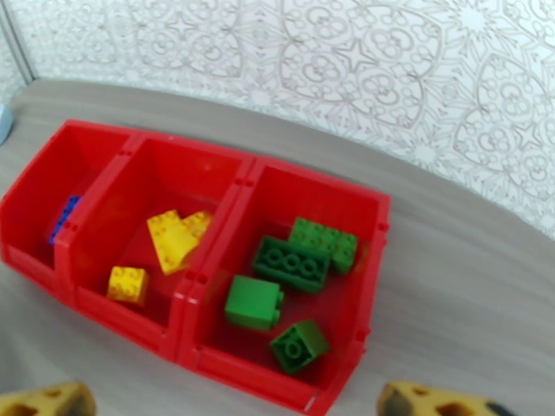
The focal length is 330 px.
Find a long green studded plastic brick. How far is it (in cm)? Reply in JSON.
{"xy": [283, 262], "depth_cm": 28.7}
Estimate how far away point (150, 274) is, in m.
0.31
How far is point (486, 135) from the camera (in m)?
0.30
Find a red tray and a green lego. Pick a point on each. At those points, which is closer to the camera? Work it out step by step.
Red tray: at (131, 175), depth ≈ 30.2 cm
Green lego: at (254, 301), depth ≈ 25.9 cm
Comparison: 25.9 < 30.2
Closer: green lego
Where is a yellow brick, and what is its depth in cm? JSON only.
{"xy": [127, 280], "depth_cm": 28.8}
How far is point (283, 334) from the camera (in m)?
0.26
